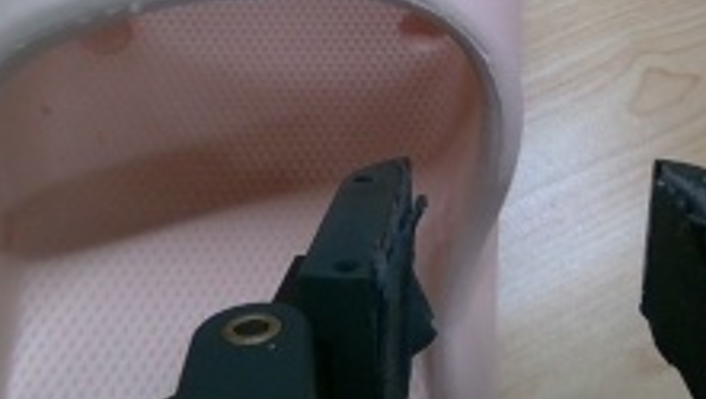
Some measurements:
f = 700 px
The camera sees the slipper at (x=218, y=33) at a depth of 165 mm.
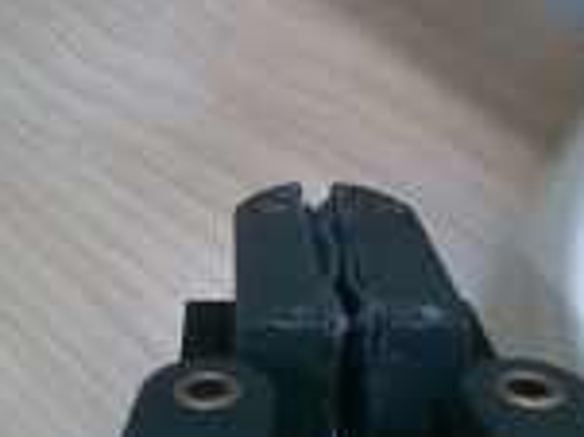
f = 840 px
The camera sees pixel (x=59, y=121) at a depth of 206 mm.
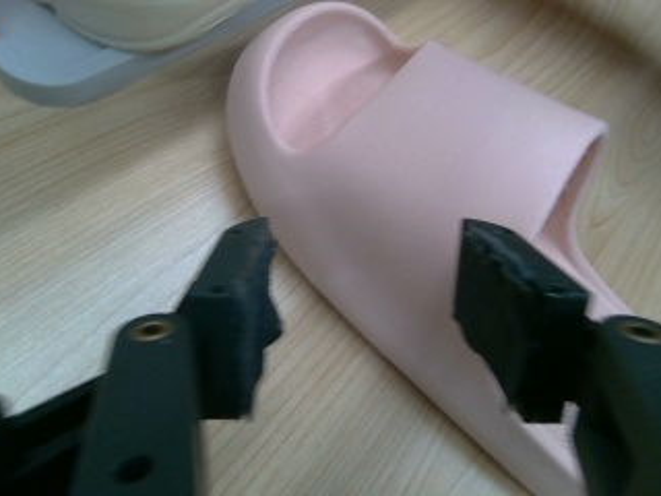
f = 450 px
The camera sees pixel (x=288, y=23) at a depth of 176 mm.
